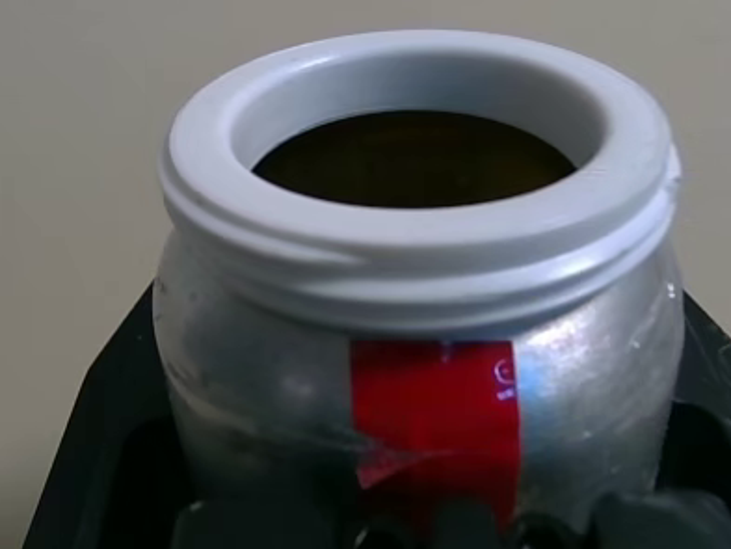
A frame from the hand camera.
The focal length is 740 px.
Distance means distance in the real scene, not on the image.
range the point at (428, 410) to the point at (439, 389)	0.2 centimetres
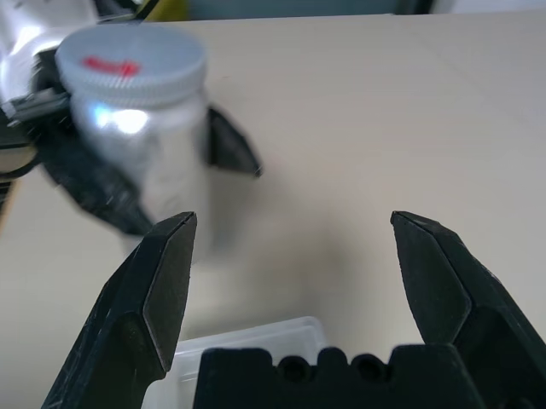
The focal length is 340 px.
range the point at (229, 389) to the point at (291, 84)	48.7 centimetres
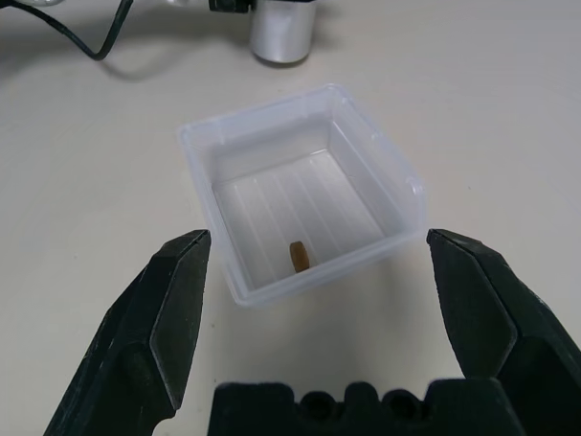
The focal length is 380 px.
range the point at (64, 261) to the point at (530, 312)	22.3 centimetres
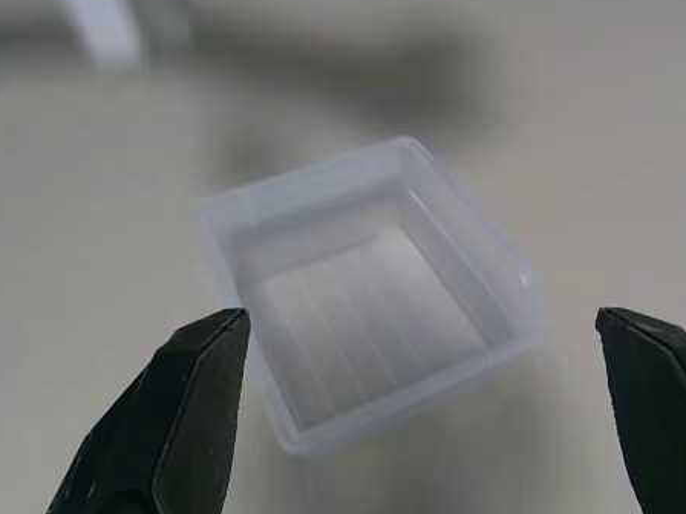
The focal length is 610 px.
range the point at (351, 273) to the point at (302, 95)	15.3 centimetres
